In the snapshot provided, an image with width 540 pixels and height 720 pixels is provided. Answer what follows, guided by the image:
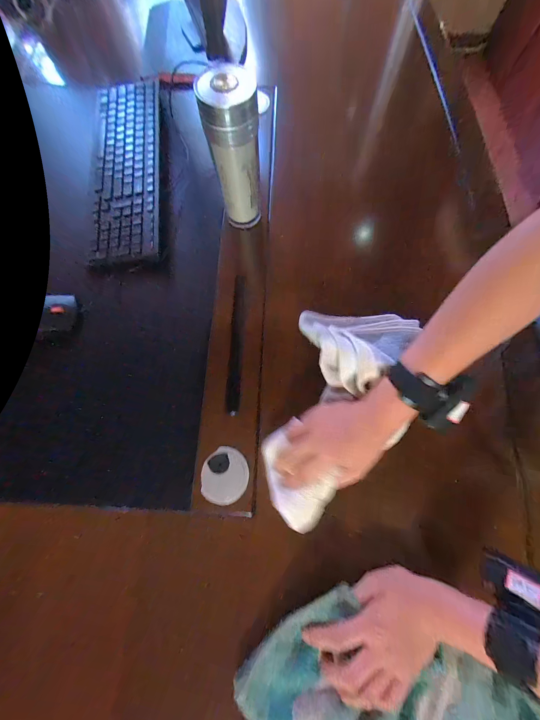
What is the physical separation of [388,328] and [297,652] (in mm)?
393

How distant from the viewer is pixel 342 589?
295mm

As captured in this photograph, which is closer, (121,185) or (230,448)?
(230,448)

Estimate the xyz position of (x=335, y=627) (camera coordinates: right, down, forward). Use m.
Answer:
(0.069, 0.281, 0.285)

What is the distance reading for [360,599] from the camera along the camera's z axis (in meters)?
0.288

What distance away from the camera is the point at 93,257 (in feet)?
1.439

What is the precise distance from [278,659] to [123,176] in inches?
28.68

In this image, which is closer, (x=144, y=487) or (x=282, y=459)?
(x=282, y=459)

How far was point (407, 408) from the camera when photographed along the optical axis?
29.1cm

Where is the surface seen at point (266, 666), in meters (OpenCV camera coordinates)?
(-0.004, 0.330, 0.291)

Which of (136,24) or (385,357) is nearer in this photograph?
(385,357)

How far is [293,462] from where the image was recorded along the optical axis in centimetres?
32.2

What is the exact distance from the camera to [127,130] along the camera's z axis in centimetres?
49.8

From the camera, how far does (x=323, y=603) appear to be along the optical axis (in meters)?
0.287

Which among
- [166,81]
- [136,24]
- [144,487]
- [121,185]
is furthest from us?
[136,24]

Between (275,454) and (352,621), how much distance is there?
0.182m

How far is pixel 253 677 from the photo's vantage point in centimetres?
29.0

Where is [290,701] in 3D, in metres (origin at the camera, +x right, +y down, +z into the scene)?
(0.021, 0.357, 0.283)

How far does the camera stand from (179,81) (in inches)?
22.05

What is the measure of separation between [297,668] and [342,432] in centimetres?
25.4

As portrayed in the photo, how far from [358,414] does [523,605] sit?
0.221 m

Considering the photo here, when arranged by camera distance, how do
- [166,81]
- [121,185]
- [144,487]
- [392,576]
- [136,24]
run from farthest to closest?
[136,24]
[166,81]
[121,185]
[144,487]
[392,576]

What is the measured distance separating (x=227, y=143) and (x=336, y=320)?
26.3 cm
